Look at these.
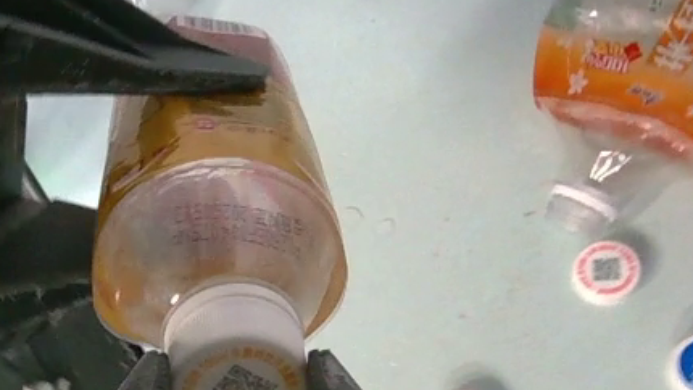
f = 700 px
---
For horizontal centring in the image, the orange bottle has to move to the right.
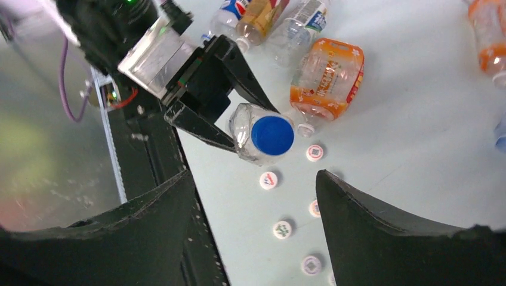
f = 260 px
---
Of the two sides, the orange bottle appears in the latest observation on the right.
